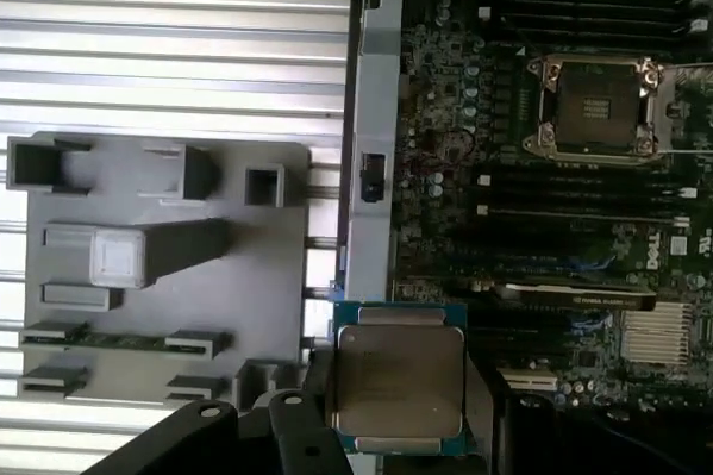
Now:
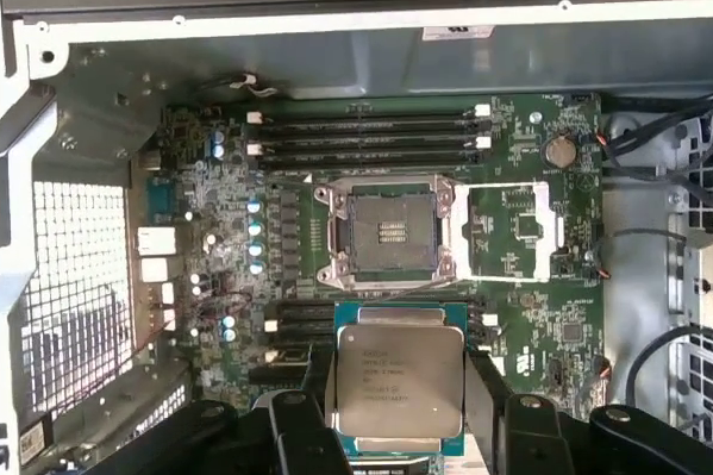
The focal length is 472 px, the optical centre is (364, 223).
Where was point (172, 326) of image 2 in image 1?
hidden
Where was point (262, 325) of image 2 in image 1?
[467, 184]
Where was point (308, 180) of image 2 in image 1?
[521, 52]
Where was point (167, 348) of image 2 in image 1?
hidden
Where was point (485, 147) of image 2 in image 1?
[701, 29]
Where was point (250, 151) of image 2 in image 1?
[481, 13]
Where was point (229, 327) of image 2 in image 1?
[436, 183]
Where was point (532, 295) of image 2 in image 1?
out of view
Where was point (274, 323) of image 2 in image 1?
[488, 178]
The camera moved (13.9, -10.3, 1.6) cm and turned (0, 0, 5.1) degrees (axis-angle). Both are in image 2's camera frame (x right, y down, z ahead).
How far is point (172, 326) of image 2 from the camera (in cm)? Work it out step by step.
Same point in image 1: hidden, so can't triangulate
Depth by eye ≈ 31.0 cm
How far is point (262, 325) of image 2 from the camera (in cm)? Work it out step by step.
Same point in image 1: (467, 184)
Lens distortion: small
Corrected for the turn = (467, 184) rotated by (0, 0, -5.1) degrees = (463, 175)
Parallax in x = 463 - 262 = 201 px
Pixels from centre = 463 - 364 = 99 px
Depth = (focal length × move right - pixels from centre × move ahead) / parallax = (472 × 13.9 - 99 × 1.6) / 201 = (6560.8 - 158.4) / 201 = 6402.4 / 201 = 31.9 cm
